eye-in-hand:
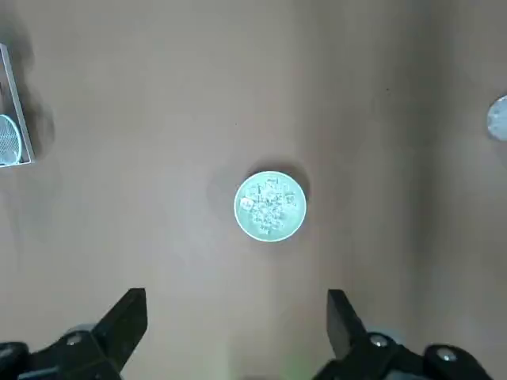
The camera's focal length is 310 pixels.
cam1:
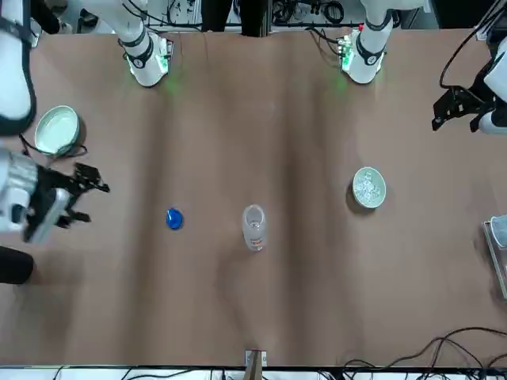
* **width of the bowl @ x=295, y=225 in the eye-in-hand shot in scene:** 14 centimetres
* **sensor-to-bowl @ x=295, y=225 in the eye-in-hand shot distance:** 60 centimetres
